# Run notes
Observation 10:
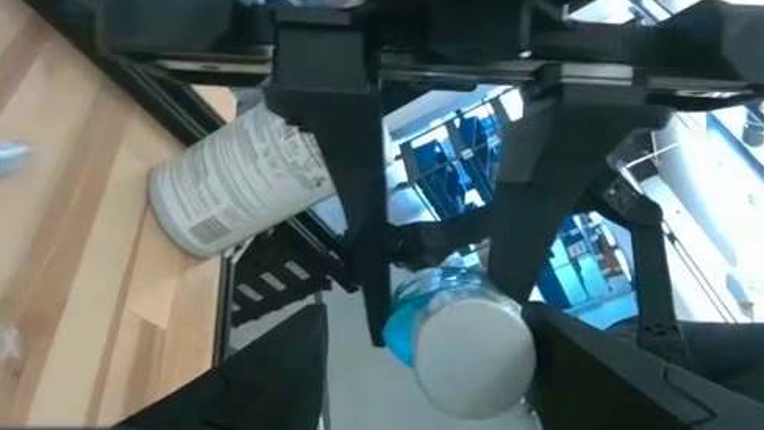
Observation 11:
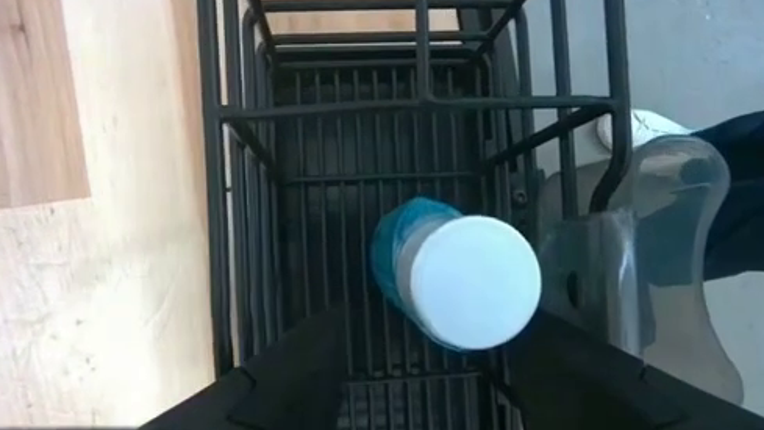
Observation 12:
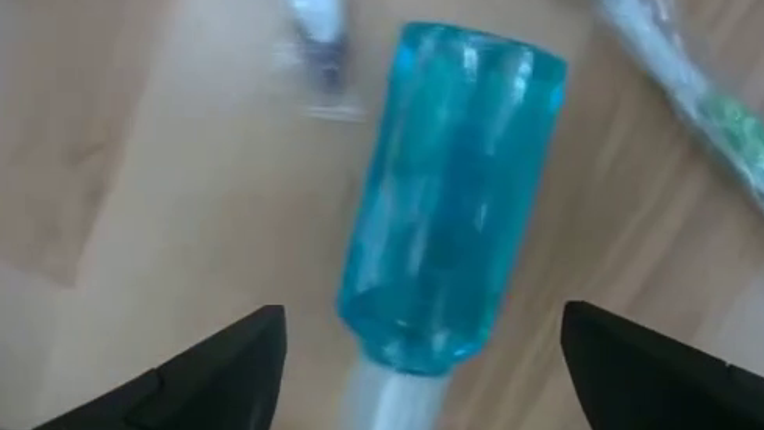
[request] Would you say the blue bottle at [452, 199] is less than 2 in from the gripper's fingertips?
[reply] yes
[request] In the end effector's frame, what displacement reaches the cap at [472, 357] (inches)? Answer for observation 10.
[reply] right 0.3 in / down 0.0 in / back 0.6 in
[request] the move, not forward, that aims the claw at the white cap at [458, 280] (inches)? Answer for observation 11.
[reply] right 0.1 in / up 0.8 in
